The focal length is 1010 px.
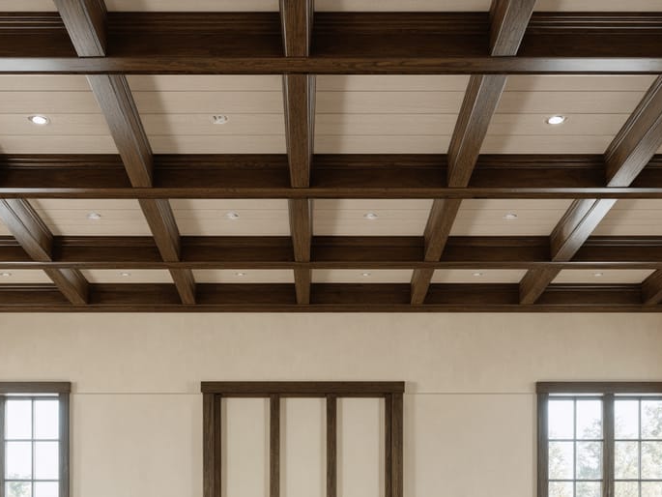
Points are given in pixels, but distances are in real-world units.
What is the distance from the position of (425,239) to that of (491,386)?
245 centimetres

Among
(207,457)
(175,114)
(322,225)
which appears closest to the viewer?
(175,114)

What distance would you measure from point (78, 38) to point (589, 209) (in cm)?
449

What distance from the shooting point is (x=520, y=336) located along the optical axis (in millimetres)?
10699

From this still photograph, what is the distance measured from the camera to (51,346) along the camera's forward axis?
10517 millimetres

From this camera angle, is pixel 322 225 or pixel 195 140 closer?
pixel 195 140

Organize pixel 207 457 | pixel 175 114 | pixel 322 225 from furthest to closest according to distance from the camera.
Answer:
pixel 207 457 → pixel 322 225 → pixel 175 114

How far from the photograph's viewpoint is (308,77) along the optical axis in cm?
552

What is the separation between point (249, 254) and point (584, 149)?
3.25m

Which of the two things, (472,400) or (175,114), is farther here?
(472,400)

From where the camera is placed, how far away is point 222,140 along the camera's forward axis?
6.78m

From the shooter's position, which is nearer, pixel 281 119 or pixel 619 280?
pixel 281 119

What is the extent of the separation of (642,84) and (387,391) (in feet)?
17.5

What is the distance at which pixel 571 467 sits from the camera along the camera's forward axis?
10533mm

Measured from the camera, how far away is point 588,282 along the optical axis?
10522 mm

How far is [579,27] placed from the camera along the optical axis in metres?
5.10

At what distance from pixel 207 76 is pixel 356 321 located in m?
5.26

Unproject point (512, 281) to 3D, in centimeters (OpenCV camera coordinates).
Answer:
(188, 34, 1048)

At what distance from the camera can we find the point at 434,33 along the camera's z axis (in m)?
5.11

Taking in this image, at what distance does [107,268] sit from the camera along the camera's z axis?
29.5 ft

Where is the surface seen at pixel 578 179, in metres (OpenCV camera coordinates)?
(1.72, -0.48, 7.07)

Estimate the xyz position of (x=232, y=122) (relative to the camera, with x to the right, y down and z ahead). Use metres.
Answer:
(-0.63, -0.81, 6.43)

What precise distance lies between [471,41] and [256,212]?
3.55m
